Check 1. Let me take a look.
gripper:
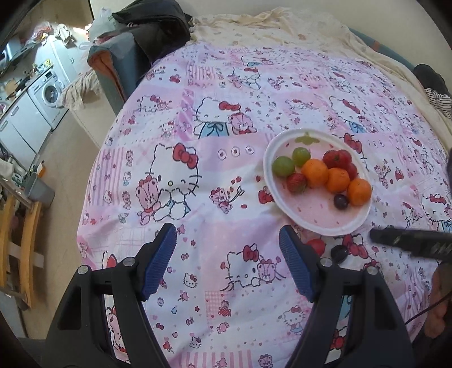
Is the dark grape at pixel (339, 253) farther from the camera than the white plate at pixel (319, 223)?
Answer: nope
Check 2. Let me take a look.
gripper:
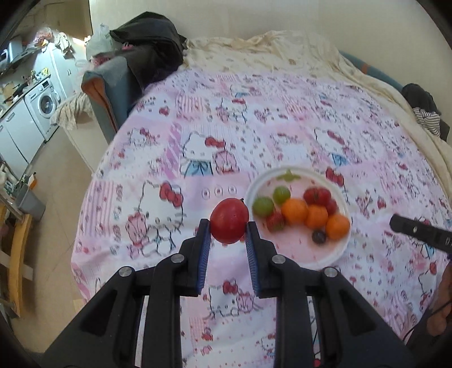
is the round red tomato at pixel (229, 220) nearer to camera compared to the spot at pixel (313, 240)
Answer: yep
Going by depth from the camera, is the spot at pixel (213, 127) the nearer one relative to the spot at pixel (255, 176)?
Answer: nope
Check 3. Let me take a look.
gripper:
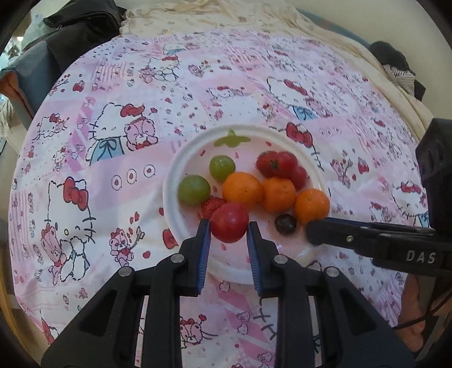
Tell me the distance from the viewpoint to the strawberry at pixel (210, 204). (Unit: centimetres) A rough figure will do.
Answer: About 17 centimeters.
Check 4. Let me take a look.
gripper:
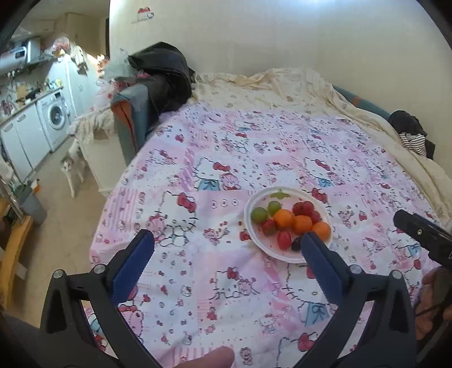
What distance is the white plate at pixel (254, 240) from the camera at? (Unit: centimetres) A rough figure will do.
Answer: It's roughly 29 centimeters from the lens.
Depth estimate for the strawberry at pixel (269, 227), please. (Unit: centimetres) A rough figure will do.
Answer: The camera is 32 centimeters from the strawberry at pixel (269, 227).
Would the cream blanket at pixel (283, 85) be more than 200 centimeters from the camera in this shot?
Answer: nope
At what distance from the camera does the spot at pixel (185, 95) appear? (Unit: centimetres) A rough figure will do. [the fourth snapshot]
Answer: The depth is 102 centimeters.
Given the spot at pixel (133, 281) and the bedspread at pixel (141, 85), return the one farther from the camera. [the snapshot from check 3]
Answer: Farther: the bedspread at pixel (141, 85)
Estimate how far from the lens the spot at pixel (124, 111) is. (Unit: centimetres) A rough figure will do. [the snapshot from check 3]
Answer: About 23 centimeters.
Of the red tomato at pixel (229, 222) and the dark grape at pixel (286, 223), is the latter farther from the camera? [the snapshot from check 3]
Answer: yep
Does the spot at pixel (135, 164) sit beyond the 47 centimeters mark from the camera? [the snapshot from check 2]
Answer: nope
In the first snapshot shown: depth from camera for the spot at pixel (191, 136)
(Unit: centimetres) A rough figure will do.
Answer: 28 centimeters, roughly.
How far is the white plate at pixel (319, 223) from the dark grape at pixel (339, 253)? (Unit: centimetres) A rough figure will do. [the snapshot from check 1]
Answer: 5 centimeters or so.
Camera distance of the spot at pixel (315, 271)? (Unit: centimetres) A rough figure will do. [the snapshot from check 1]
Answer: Its depth is about 7 centimeters.
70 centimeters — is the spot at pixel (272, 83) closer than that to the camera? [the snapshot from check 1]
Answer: yep
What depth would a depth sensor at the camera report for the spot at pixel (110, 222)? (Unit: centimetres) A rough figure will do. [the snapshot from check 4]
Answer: Depth: 28 centimeters.
